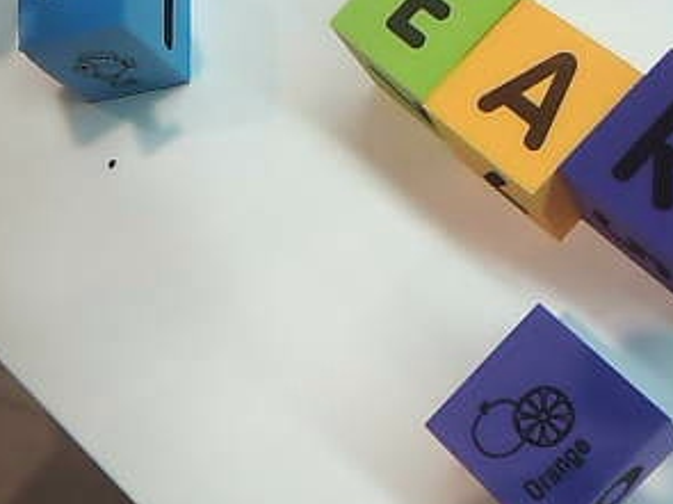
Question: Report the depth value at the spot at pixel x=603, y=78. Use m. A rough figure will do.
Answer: Somewhere near 0.33 metres.

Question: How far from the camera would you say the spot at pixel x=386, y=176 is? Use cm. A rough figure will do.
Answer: 41 centimetres.

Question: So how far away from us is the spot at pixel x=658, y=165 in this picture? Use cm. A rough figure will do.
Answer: 31 centimetres from the camera.

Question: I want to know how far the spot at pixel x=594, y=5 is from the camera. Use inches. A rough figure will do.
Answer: It's roughly 16 inches from the lens.

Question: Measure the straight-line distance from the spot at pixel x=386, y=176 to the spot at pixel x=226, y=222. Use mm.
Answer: 71 millimetres

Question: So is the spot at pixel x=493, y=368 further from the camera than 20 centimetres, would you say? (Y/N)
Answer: Y

